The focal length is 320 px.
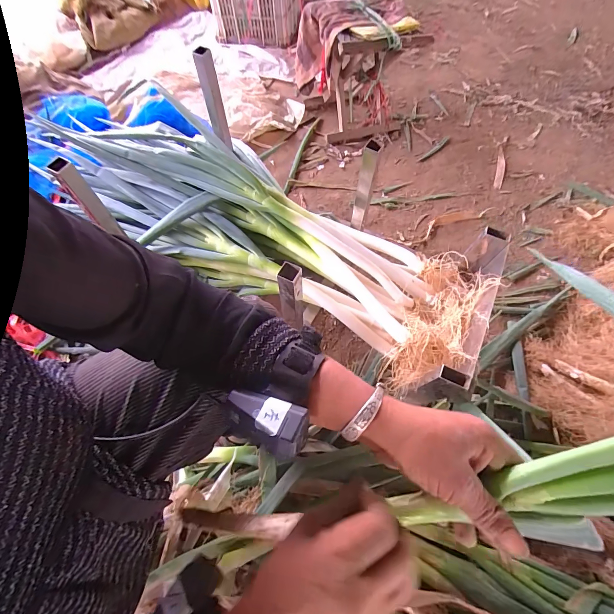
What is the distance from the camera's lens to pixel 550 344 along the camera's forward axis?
0.82 meters

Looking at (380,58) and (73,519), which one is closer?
(73,519)

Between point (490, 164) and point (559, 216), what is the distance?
0.29 metres

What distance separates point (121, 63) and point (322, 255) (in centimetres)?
140.0

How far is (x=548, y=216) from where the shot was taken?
3.420ft

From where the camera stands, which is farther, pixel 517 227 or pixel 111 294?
pixel 517 227

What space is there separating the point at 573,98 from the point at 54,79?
81.69 inches

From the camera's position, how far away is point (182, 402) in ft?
1.15

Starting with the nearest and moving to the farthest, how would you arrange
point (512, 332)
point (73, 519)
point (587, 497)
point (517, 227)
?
1. point (587, 497)
2. point (73, 519)
3. point (512, 332)
4. point (517, 227)

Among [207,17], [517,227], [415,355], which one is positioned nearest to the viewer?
[415,355]

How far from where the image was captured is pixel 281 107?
1.24m

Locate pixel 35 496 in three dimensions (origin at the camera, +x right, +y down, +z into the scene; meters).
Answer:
(-0.192, 0.134, 0.226)

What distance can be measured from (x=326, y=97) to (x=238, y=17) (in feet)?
1.70

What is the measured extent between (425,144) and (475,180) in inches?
9.92

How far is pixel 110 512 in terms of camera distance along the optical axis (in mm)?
347

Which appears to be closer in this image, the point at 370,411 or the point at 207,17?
the point at 370,411

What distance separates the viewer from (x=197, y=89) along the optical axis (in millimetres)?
1210

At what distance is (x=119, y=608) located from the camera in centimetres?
39.3

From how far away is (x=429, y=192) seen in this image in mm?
1101

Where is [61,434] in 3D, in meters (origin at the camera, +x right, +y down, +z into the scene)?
(-0.194, 0.101, 0.252)

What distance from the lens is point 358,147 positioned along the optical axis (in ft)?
3.84

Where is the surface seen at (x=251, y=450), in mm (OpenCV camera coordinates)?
(-108, 282, 624)

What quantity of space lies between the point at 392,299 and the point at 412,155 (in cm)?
85.1
